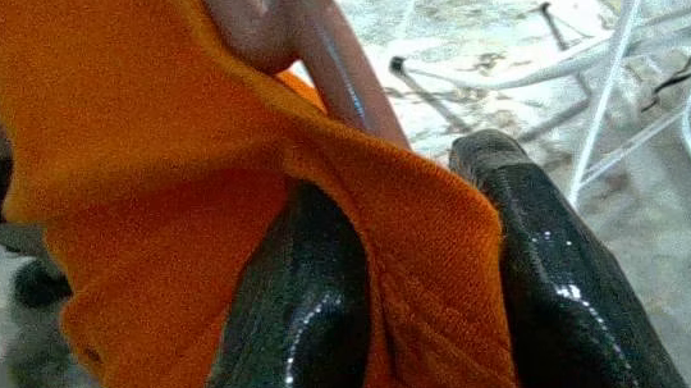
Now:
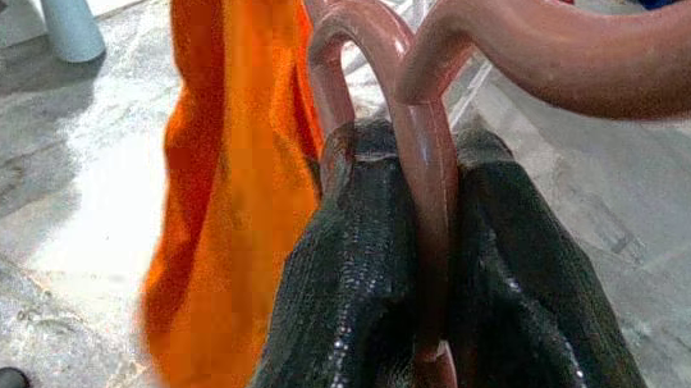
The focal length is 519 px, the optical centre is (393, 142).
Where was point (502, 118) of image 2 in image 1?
[649, 184]
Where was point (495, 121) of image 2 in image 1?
[641, 185]
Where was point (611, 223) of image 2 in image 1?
out of view
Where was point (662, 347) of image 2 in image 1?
out of view
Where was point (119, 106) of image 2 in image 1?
hidden
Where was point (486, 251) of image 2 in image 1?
on the gripper
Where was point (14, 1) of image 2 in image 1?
out of view
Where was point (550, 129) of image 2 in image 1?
out of view
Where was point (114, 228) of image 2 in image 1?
hidden
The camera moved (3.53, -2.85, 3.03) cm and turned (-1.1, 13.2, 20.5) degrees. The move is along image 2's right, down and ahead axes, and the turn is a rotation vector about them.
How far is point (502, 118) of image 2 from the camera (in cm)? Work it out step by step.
Same point in image 1: (649, 184)
Lens distortion: small
Corrected for the turn = (649, 184) rotated by (1.1, -13.2, -20.5) degrees = (513, 106)
Parallax in y = 106 - 118 = -12 px
Pixels from centre = 106 - 142 = -36 px
Depth = (focal length * move down - pixels from centre * move ahead) / parallax = (519 * (-2.85) - (-36) * 3.03) / (-12) = (-1479.15 - (-109.08)) / (-12) = -1370.07 / (-12) = 114.2 cm
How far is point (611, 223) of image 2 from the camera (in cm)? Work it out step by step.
Same point in image 1: out of view, so can't triangulate
Estimated depth ≈ 105.4 cm
